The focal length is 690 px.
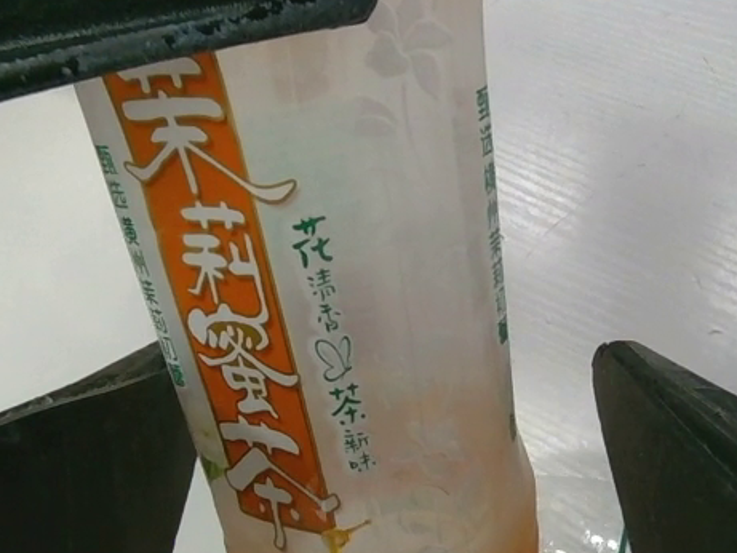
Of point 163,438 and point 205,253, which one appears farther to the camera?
point 163,438

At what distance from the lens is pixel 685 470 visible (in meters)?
0.101

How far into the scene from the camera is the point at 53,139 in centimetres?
52.9

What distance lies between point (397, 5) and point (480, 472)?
0.069 meters

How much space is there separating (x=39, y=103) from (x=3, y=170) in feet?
0.200

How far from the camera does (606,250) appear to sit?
31.0 centimetres

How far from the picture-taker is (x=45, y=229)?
522 millimetres

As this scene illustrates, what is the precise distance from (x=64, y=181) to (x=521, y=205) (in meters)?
0.350

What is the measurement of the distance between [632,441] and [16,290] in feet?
1.683

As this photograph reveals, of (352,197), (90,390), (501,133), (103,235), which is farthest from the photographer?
(103,235)

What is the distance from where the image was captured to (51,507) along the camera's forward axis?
88 mm

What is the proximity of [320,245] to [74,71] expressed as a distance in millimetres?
34

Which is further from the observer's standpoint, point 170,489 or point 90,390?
point 170,489

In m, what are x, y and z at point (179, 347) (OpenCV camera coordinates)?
(-0.026, 0.010, 0.099)

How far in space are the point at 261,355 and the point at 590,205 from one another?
10.02 inches

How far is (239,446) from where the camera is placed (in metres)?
0.101

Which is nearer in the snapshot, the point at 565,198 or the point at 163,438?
the point at 163,438

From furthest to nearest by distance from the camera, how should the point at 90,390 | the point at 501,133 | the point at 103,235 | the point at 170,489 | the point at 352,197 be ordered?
the point at 103,235, the point at 501,133, the point at 170,489, the point at 90,390, the point at 352,197

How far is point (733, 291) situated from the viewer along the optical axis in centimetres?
28.1

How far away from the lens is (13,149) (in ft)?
1.813

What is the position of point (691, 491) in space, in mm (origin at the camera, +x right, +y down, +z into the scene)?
(48, 32, 99)

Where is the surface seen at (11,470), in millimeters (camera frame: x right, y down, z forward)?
(-40, 22, 80)

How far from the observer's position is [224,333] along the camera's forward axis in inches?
3.75
